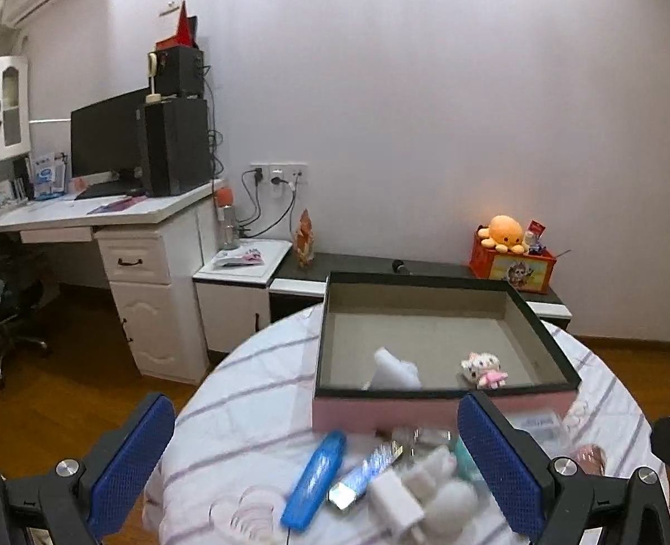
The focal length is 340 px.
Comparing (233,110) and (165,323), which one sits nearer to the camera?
(165,323)

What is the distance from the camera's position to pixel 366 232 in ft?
4.803

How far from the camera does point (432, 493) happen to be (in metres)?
0.204

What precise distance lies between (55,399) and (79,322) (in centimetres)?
64.6

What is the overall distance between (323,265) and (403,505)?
3.979ft

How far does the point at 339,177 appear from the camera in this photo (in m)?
1.384

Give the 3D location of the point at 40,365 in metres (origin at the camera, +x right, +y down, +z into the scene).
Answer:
(-1.481, 0.446, 1.205)

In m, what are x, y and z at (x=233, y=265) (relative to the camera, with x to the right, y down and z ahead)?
(-0.388, -0.029, 1.275)

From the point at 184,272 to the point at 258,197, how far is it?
1.599ft

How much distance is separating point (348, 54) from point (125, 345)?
5.482 ft

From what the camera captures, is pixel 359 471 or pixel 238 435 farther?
pixel 238 435

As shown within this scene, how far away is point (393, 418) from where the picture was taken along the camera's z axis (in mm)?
287

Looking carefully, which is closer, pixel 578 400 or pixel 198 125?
pixel 578 400

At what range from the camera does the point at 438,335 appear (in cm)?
44.4

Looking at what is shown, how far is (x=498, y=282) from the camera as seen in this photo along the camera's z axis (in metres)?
0.483

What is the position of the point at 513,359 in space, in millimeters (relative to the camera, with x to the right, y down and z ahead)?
(237, 110, 396)

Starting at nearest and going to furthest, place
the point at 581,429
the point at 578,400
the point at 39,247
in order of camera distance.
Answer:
the point at 581,429 → the point at 578,400 → the point at 39,247

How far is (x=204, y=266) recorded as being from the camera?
1.270 meters

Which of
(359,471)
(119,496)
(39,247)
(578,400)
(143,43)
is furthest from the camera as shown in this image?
(39,247)

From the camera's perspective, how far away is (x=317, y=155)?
1.355m

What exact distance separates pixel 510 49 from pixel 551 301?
1.047 metres

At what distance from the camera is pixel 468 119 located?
1.218 meters

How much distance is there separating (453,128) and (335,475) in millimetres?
1335
